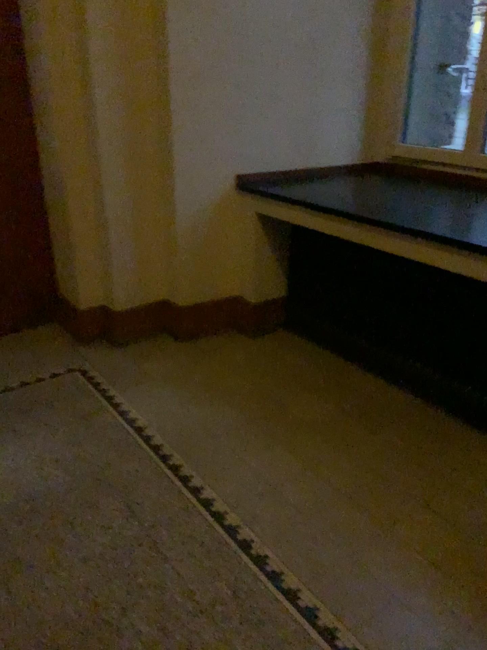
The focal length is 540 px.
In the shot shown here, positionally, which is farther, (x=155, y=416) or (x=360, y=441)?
(x=155, y=416)

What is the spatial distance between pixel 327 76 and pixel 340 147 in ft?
1.41

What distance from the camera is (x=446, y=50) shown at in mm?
3463

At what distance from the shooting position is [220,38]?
9.18 feet

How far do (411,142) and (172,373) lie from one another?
2.28m

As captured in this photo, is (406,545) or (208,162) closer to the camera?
(406,545)

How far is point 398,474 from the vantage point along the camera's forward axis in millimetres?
2184

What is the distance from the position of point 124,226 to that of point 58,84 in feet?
2.56

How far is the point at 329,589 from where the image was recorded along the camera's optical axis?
1.70 meters

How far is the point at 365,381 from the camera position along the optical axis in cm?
286

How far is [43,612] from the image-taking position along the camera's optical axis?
63.7 inches

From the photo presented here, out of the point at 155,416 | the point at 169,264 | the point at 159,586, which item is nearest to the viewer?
the point at 159,586

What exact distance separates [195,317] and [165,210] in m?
0.66

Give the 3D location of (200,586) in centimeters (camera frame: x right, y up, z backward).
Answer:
(-13, -84, -170)

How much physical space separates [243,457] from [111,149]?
67.6 inches

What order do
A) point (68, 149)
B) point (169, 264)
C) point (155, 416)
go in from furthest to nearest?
point (169, 264) > point (68, 149) > point (155, 416)

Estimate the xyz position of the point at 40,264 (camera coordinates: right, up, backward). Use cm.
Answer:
(-125, 33, -335)

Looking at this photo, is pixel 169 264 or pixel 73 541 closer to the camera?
pixel 73 541

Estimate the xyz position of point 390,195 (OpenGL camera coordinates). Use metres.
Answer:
(0.82, 0.68, -3.02)

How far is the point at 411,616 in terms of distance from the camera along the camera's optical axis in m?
1.61

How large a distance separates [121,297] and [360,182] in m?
1.56

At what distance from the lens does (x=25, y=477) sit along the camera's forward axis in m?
2.15

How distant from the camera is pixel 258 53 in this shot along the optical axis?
293 cm
